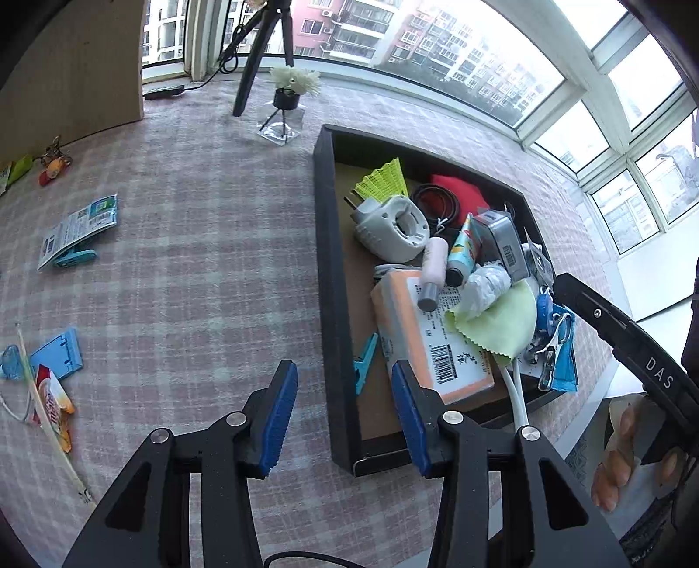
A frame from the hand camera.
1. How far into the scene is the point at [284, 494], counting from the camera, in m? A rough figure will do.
Looks like 0.16m.
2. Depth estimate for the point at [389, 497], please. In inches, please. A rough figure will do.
That's 7in.
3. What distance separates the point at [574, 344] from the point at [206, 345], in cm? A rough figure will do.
roughly 45cm
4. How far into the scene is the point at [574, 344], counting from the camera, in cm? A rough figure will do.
28cm.
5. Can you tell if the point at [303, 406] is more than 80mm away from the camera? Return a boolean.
True
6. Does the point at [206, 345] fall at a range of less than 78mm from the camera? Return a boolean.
False
